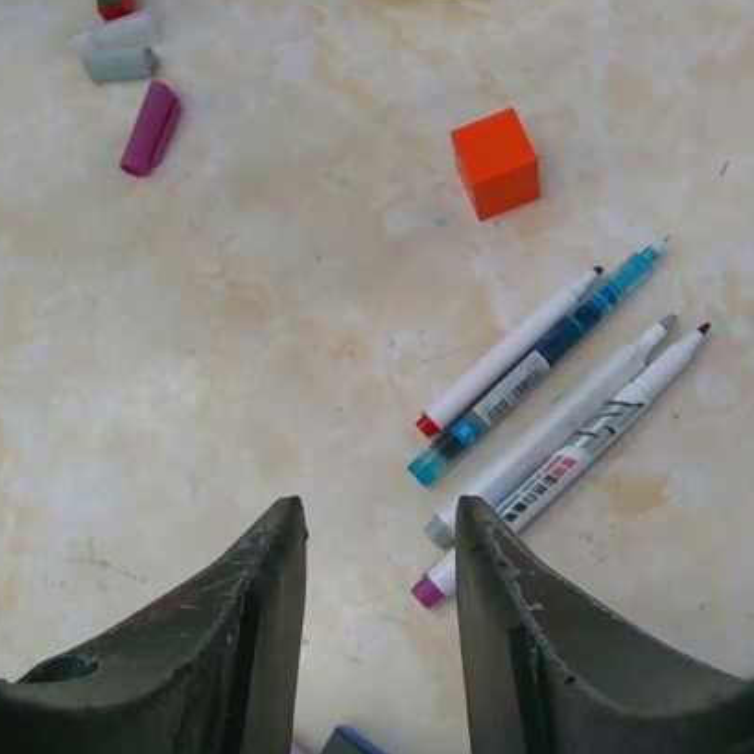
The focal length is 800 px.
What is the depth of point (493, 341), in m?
0.286
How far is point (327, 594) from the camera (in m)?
0.270
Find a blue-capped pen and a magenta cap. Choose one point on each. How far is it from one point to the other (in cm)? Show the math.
Blue-capped pen: pixel (496, 402), depth: about 27.0 cm
Magenta cap: pixel (159, 107), depth: about 33.5 cm
Difference in the image plane: about 18.3 cm
Depth difference = 33.5 - 27.0 = 6.5 cm
Distance = sqrt(difference in the image plane^2 + depth difference^2) = sqrt(18.3^2 + 6.5^2) = 19.4 cm
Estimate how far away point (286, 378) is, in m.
0.296
